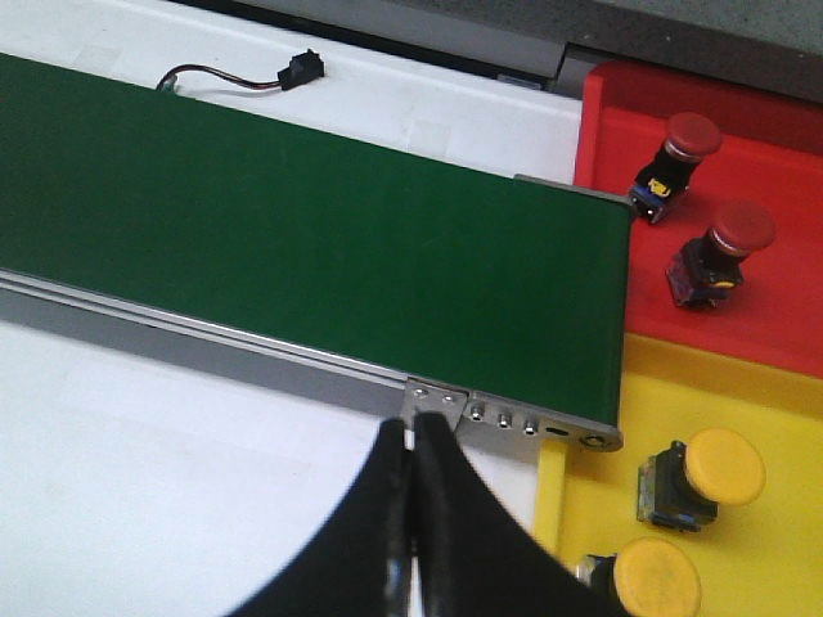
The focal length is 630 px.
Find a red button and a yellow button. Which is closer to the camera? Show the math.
Red button: at (696, 135), depth: about 42.5 cm
Yellow button: at (724, 465), depth: about 30.9 cm
Comparison: 30.9 < 42.5
Answer: yellow button
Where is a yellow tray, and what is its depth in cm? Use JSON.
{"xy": [759, 558], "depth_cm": 36.1}
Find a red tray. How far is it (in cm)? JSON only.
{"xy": [767, 163], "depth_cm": 53.0}
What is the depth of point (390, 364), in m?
0.330
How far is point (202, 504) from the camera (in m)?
0.352
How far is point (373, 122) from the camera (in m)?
0.512
